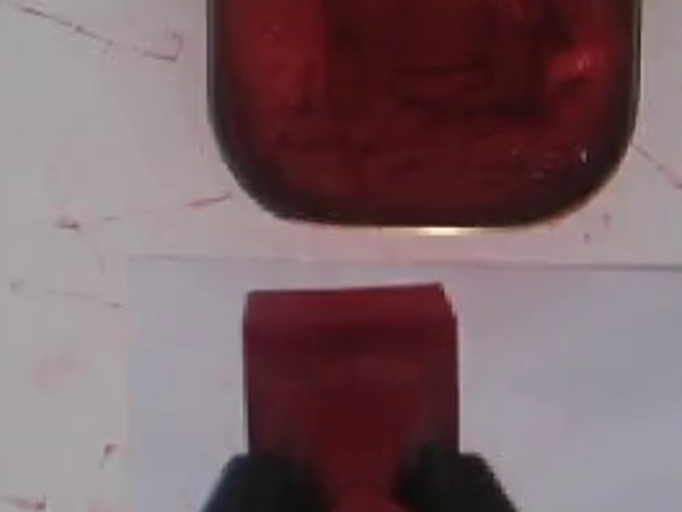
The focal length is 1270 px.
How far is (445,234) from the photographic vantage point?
25.6cm

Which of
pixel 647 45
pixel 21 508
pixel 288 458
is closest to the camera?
pixel 288 458

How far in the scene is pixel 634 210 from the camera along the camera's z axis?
0.859ft

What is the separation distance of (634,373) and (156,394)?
10.2cm

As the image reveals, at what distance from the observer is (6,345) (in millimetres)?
282

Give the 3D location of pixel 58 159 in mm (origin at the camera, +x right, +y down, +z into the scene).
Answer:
(-62, -21, 276)

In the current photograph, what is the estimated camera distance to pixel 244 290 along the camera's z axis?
0.272m

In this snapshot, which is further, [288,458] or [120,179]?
[120,179]

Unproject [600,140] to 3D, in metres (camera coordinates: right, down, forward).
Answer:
(0.051, -0.023, 0.249)

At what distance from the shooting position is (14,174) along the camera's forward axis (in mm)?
278

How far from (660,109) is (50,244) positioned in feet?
0.436

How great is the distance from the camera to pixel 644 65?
0.259m

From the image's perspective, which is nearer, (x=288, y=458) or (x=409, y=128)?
(x=288, y=458)

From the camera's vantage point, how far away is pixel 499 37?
0.254 metres

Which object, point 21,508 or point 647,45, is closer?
point 647,45

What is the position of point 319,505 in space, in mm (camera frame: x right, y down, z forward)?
(-2, 23, 116)

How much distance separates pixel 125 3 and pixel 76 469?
10.2cm

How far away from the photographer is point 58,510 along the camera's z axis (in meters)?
0.284

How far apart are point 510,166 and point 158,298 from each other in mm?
81

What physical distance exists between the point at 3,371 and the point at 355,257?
82 millimetres

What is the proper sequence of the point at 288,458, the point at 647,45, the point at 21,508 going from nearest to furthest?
the point at 288,458 < the point at 647,45 < the point at 21,508

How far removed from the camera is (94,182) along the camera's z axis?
0.275 metres

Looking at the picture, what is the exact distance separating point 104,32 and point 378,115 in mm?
63
